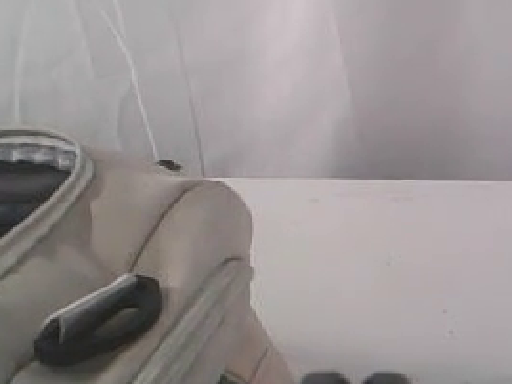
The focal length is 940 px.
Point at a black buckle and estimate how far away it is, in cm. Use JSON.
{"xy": [117, 314], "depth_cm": 32.5}
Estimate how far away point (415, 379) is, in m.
0.57
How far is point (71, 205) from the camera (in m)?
0.38
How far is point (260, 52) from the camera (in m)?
0.86
